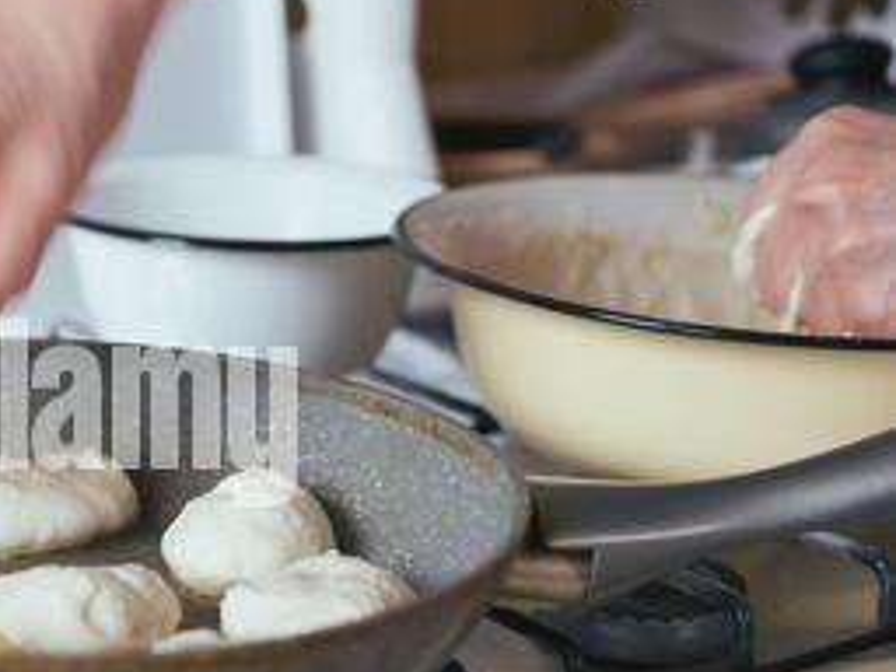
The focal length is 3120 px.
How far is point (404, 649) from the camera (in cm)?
80.3
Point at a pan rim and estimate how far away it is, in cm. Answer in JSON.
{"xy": [12, 659], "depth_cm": 76.8}
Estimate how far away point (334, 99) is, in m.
1.399
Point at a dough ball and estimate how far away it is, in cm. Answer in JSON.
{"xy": [15, 505], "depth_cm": 96.4}
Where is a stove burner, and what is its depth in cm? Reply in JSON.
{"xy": [666, 621], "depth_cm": 96.6}
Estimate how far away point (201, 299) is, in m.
1.133
